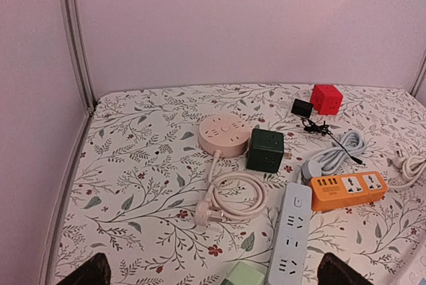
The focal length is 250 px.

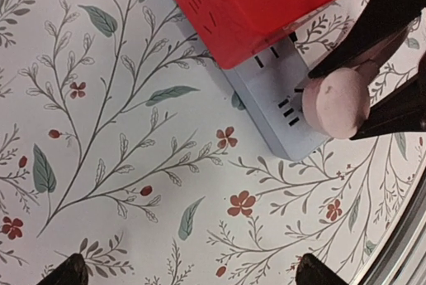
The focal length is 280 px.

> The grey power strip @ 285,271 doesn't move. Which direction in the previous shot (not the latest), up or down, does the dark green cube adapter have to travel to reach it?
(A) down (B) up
(A)
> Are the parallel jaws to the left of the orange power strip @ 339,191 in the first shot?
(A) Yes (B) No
(A)
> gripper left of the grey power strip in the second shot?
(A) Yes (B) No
(A)
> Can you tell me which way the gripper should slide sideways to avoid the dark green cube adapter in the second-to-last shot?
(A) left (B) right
(A)
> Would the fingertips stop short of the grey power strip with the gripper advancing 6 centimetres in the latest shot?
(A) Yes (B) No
(A)
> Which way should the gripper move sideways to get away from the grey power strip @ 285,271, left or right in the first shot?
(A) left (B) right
(A)
